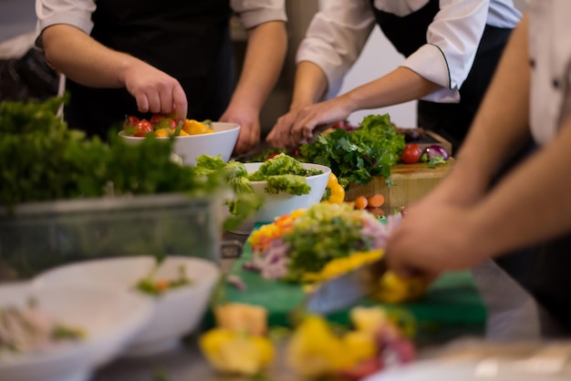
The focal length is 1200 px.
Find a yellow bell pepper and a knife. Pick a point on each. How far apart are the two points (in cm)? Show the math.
Yellow bell pepper: at (236, 351), depth ≈ 143.1 cm
Knife: at (346, 288), depth ≈ 160.5 cm
Difference across the image ≈ 15.2 cm
Depth difference = 160.5 − 143.1 = 17.4 cm
Total distance = √(difference across the image² + depth difference²) = √(15.2² + 17.4²) = 23.1 cm
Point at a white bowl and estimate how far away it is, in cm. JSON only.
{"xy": [167, 304], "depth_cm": 147.4}
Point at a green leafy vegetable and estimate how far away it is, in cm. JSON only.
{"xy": [358, 150], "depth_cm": 249.0}
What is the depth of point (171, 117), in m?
2.54
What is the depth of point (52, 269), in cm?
157.2
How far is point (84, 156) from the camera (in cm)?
159.7
